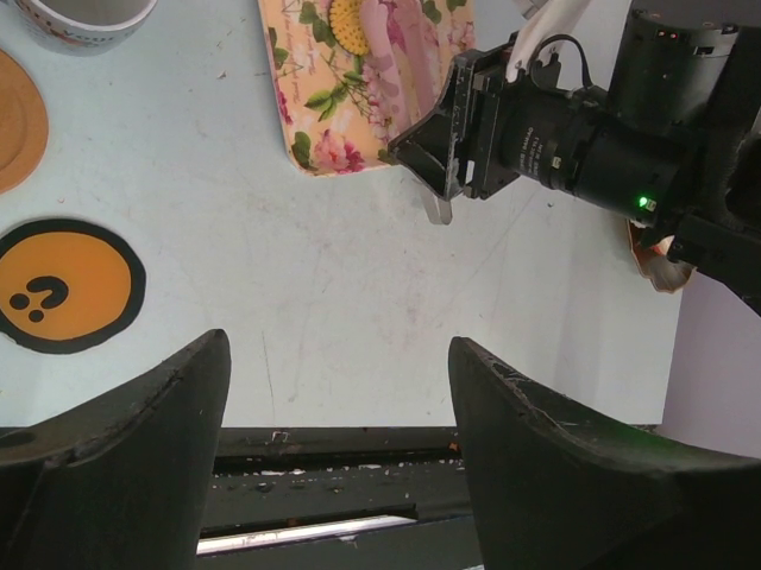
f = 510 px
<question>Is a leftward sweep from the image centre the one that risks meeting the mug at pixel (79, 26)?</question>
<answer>Yes.</answer>
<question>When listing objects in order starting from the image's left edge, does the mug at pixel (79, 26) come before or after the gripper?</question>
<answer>Before.</answer>
